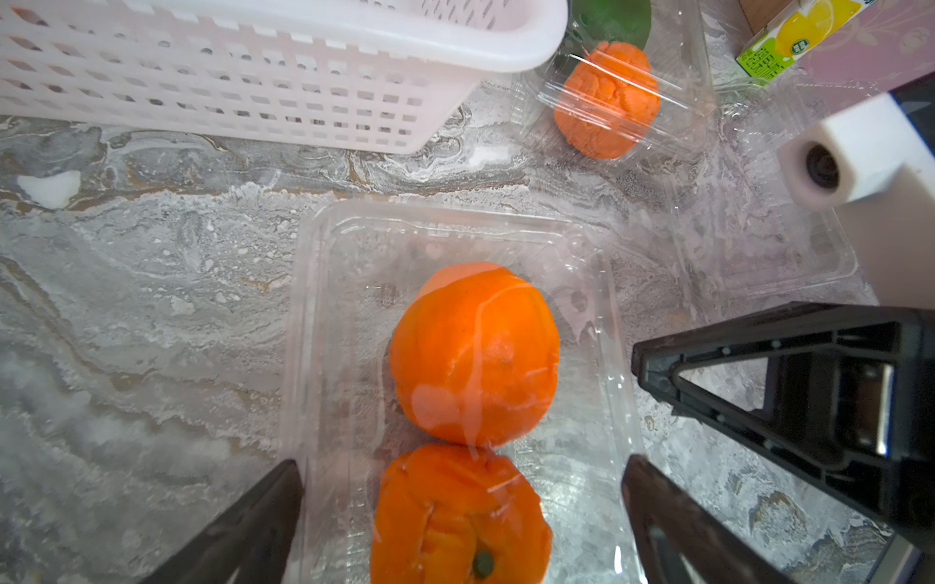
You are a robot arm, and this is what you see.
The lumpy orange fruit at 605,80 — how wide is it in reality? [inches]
2 inches

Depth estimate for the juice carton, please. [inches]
13 inches

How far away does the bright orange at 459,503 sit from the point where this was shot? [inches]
4 inches

